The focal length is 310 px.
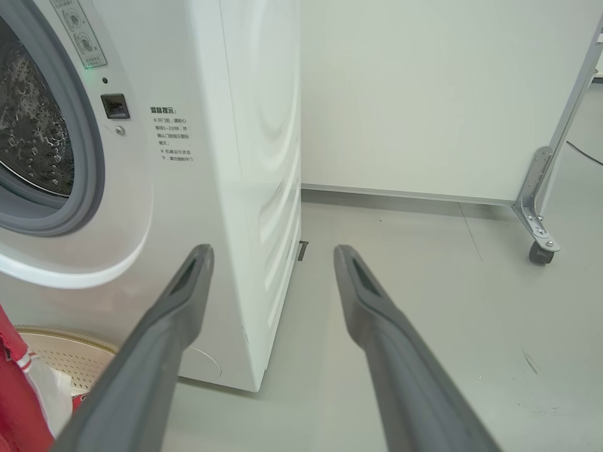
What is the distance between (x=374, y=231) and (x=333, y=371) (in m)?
0.484

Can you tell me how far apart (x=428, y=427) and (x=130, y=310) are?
0.448 meters

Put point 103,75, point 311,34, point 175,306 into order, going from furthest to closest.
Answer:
point 311,34, point 103,75, point 175,306

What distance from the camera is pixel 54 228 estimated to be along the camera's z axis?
14.24 inches

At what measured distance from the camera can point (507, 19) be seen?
28.19 inches

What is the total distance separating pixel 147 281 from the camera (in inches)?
14.32

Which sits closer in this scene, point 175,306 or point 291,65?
point 175,306

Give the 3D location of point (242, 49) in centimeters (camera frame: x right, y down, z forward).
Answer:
(-6.0, -17.4, 30.9)

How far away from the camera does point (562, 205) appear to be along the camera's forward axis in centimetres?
107.2

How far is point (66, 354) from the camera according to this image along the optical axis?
445 mm

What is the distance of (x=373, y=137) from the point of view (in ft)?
2.881

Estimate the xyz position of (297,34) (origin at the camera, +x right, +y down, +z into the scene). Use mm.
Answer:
(-11, -346, 582)

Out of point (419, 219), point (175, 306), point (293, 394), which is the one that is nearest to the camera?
point (175, 306)

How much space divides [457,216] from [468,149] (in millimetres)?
226

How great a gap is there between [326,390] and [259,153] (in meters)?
0.417

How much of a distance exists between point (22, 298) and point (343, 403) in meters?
0.569

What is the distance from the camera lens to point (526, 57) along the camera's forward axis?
29.47 inches

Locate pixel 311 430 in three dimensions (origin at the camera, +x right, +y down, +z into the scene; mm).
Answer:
(15, 326, 470)

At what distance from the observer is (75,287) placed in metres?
0.394

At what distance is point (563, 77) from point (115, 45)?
0.915 m

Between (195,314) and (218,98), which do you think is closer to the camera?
(195,314)

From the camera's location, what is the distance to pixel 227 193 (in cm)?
29.3

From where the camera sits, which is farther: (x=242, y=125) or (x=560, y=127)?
(x=560, y=127)
